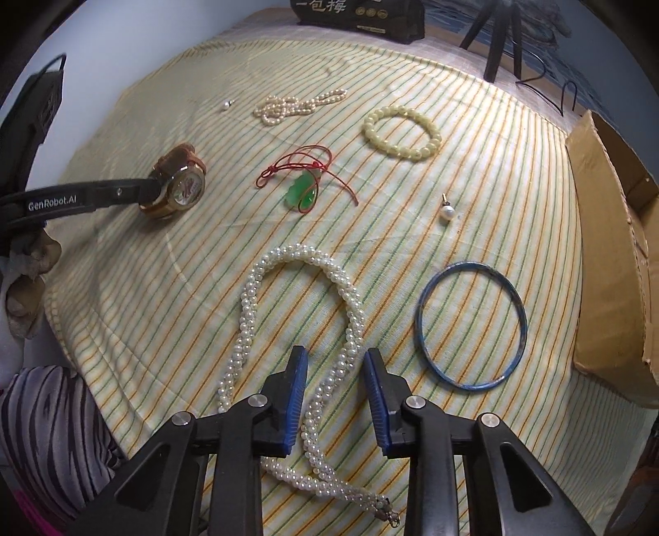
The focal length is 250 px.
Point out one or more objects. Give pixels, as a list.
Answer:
- cream bead bracelet [401, 132]
- blue bangle [470, 325]
- open cardboard box [618, 256]
- small pearl string [297, 104]
- white pearl necklace [297, 313]
- striped sleeve [44, 421]

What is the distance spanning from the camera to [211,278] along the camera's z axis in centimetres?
13.8

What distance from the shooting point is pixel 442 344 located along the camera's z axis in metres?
0.119

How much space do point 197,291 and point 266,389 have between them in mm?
85

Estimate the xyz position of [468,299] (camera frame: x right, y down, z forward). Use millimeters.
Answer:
(74, 7, 123)

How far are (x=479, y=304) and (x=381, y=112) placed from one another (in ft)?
0.517

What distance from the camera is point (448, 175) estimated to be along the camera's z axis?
0.145 m

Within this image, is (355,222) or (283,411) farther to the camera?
(355,222)

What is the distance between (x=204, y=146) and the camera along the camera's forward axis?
0.172 metres

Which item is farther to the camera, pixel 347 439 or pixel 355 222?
pixel 355 222

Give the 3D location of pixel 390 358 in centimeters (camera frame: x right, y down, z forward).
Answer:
(2.9, 3.5, 12.0)

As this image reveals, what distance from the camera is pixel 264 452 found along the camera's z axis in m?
0.061

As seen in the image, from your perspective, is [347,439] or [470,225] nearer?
[347,439]

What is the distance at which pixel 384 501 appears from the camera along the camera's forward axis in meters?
0.096

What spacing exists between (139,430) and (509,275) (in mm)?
257

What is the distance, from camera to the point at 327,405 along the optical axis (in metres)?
0.115

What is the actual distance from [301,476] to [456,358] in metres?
0.101

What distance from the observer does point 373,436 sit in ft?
0.359
